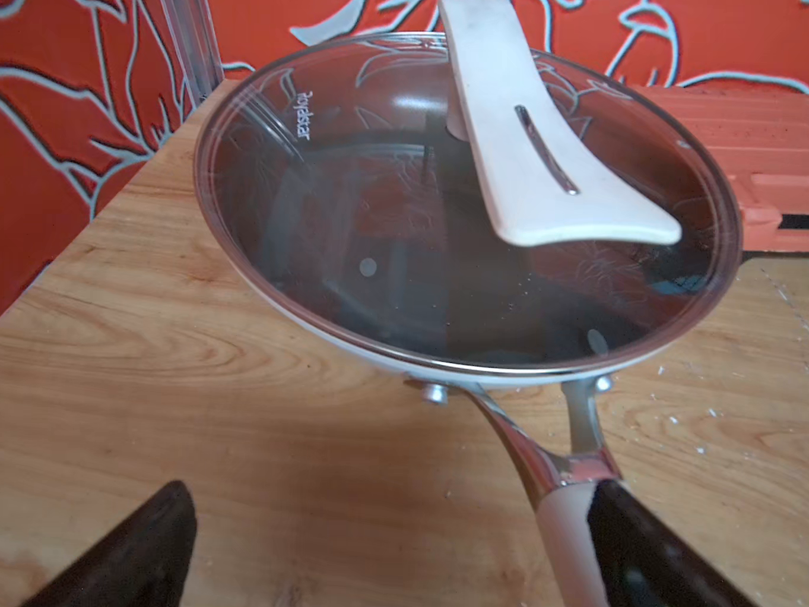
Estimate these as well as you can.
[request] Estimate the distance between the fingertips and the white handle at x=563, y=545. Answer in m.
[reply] 0.060 m
